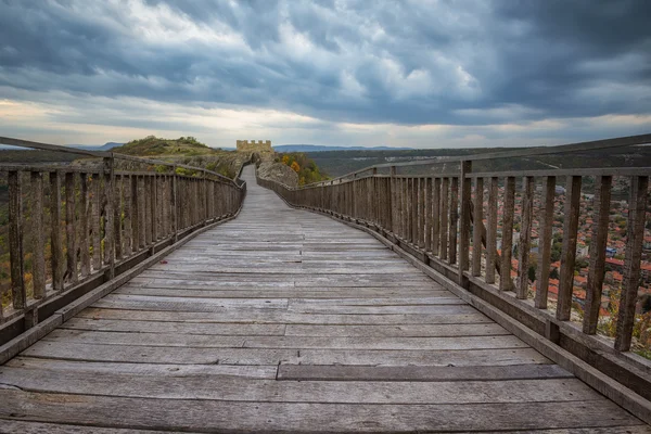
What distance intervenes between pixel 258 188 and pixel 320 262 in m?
36.6

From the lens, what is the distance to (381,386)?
202 cm

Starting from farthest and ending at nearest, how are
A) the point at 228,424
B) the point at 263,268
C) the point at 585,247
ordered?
1. the point at 263,268
2. the point at 585,247
3. the point at 228,424

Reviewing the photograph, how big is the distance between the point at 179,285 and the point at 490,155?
283 cm

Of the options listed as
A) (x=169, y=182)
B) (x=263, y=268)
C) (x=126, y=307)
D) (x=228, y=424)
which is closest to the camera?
(x=228, y=424)

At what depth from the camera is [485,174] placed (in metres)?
3.13

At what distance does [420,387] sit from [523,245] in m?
1.16

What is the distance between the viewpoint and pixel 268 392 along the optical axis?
196 cm

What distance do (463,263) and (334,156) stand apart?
244ft

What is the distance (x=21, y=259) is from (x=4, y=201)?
1.10 ft

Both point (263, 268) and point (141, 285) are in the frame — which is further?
point (263, 268)

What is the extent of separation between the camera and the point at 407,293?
11.8 feet

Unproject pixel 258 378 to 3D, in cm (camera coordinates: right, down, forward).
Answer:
(-33, 80, 209)

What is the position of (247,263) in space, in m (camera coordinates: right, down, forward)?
(-0.89, 0.53, 4.81)

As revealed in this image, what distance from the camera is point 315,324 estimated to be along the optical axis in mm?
2844

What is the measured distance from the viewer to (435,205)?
3.97m

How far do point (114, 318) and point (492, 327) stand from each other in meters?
2.58

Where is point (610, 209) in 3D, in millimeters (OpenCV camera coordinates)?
(1304, -32, 1930)

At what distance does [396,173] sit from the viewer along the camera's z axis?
5.39 meters

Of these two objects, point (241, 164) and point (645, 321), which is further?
point (241, 164)

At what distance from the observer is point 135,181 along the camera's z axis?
4.08 metres

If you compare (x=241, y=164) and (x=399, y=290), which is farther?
(x=241, y=164)

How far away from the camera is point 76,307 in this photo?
2941mm
